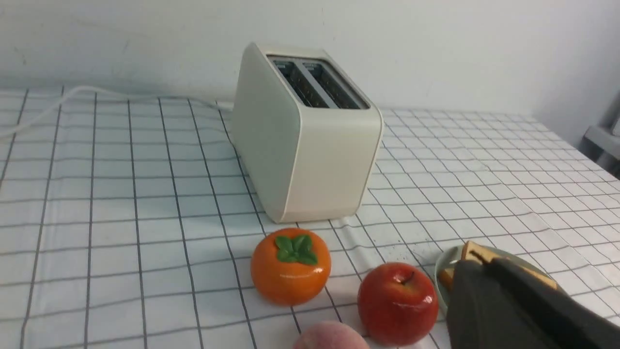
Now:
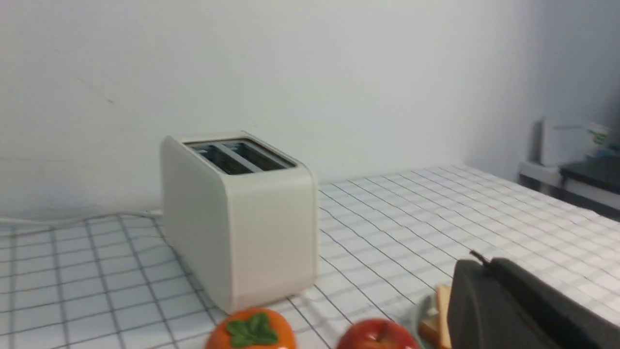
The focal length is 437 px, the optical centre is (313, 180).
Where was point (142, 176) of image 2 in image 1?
[215, 68]
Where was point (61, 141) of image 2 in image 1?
[146, 20]
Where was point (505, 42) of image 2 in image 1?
out of view
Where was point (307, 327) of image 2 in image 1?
[340, 249]
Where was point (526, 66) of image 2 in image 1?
out of view
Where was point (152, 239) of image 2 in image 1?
[217, 133]
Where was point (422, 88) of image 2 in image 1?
[513, 30]
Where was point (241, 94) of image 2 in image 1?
[325, 3]
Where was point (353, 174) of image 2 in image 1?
[415, 104]
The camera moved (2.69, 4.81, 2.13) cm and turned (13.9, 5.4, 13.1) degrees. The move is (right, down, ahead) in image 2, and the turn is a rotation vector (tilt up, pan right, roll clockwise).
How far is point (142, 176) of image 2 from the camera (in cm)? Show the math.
In image 1: (215, 68)
Lens distortion: small
With the camera's turn undone = (215, 68) rotated by (-13.9, -5.4, -13.1) degrees = (163, 204)
Parallax in y = 204 − 176 = 28 px
Pixels from centre = 204 − 180 = 24 px
Depth = (focal length × move down − pixels from centre × move ahead) / parallax = (437 × 4.81 − 24 × 2.13) / 28 = (2101.97 − 51.12) / 28 = 2050.85 / 28 = 73.2 cm
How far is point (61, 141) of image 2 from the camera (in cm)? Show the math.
In image 1: (146, 20)
Lens distortion: small
With the camera's turn undone = (146, 20) rotated by (-13.9, -5.4, -13.1) degrees = (86, 173)
Parallax in y = 173 − 141 = 32 px
Pixels from centre = 173 − 180 = -7 px
Depth = (focal length × move down − pixels from centre × move ahead) / parallax = (437 × 4.81 − (-7) × 2.13) / 32 = (2101.97 − (-14.91)) / 32 = 2116.88 / 32 = 66.2 cm
